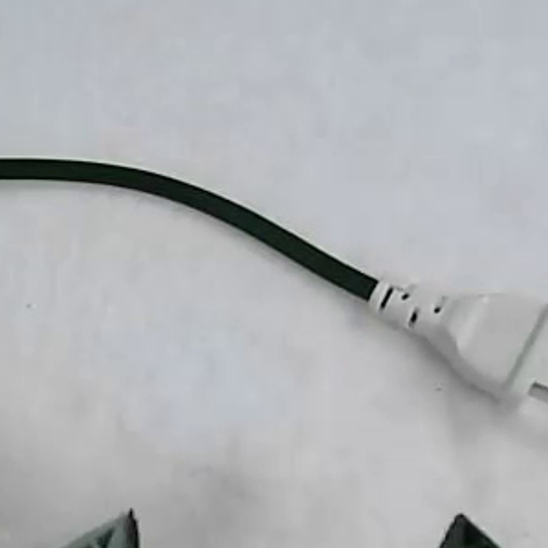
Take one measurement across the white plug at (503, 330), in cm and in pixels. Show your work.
True size ≈ 2.1 cm
Endpoints: (489, 393), (512, 295)
Apparent size = √((512 - 489)² + (393 - 295)²) = 101 px
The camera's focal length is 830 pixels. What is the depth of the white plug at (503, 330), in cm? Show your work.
Depth = focal length × true size / apparent size = 830 × 2.1 / 101 = 17.3 cm
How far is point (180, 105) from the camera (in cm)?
21.5
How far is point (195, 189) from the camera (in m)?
0.202
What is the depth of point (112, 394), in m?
0.194
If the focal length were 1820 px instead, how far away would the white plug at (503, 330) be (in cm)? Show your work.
Depth = focal length × true size / apparent size = 1820 × 2.1 / 101 = 37.8 cm
